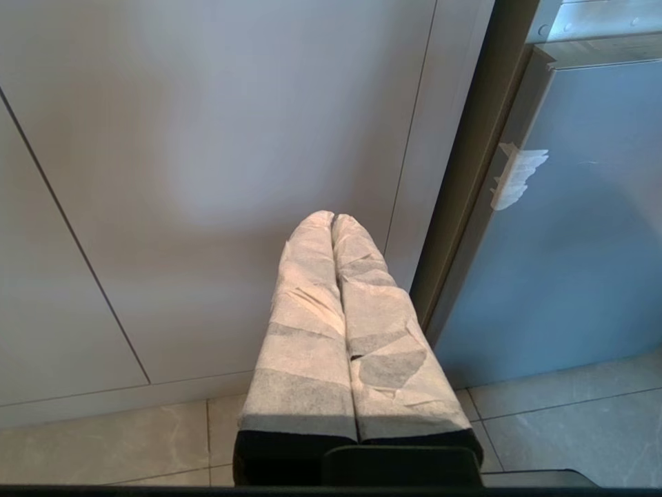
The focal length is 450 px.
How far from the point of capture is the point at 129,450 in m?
0.92

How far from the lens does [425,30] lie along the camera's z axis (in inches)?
19.70

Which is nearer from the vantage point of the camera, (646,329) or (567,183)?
(567,183)

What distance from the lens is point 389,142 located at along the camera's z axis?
602 mm

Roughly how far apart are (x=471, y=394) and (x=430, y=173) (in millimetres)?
633

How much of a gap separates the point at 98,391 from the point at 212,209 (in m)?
0.54

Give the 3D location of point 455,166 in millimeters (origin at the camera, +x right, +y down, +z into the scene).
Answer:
(181, -122, 690)

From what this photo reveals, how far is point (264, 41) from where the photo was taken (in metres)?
0.46

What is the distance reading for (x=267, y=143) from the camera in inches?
21.69

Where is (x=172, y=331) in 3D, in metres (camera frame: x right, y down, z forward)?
(-0.284, 0.148, 0.784)

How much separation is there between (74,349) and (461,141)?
0.72 m

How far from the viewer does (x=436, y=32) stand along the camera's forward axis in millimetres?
507

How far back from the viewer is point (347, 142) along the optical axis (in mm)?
583

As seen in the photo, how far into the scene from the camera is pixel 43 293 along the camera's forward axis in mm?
632

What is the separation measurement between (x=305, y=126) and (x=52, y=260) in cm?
39.1

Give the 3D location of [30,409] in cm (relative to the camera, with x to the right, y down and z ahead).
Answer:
(-62.0, 33.3, 87.1)

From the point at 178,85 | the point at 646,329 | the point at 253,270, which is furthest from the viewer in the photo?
the point at 646,329

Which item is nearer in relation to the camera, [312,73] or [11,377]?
[312,73]

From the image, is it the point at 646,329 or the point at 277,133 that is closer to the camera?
the point at 277,133

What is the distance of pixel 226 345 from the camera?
85.8 centimetres

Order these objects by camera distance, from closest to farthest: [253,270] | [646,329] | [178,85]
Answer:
[178,85]
[253,270]
[646,329]

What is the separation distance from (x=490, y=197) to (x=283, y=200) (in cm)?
27.9

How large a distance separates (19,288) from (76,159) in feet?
0.84
